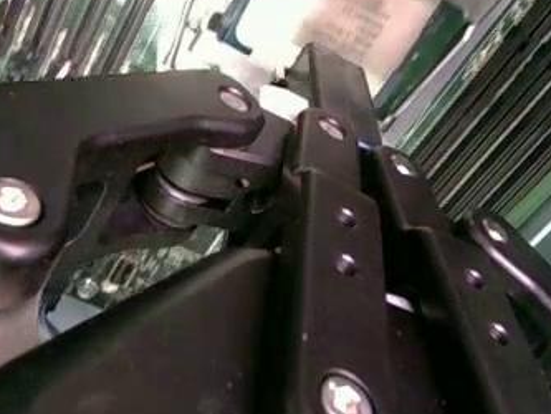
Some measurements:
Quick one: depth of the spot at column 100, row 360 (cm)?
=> 6.5 cm
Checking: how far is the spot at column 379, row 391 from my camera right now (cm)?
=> 6.9 cm
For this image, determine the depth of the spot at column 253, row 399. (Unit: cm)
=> 7.0 cm
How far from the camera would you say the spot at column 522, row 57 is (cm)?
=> 17.5 cm
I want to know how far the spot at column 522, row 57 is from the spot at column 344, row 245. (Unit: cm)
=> 11.4 cm
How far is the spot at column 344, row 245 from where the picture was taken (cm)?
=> 8.8 cm
